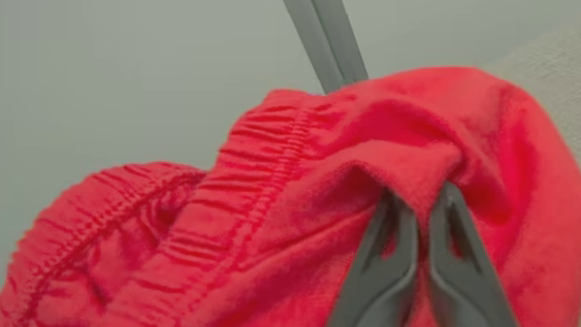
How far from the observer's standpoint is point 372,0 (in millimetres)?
657

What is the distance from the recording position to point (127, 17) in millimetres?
528

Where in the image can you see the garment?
(241, 258)

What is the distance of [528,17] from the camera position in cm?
76.3

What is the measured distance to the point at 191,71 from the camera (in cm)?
58.9

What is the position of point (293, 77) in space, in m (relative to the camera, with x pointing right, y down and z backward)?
(0.005, -0.109, -0.660)

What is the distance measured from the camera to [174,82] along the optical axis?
1.920 feet

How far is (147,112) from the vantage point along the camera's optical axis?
58.1 centimetres

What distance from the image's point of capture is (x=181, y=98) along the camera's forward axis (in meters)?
0.597

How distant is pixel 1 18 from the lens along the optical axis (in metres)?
0.471

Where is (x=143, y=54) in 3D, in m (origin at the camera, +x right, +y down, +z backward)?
(-0.145, -0.111, -0.554)
